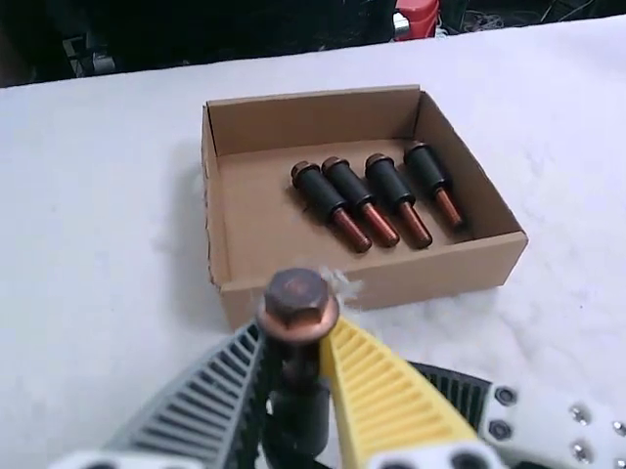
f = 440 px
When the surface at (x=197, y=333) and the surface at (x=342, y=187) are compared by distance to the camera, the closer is the surface at (x=197, y=333).
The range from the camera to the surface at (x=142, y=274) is 10 inches.
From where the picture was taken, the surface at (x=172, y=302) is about 9 inches away.
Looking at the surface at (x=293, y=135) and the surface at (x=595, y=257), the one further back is the surface at (x=293, y=135).
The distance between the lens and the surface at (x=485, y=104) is 15 inches.
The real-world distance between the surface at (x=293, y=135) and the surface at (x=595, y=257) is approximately 8 inches.
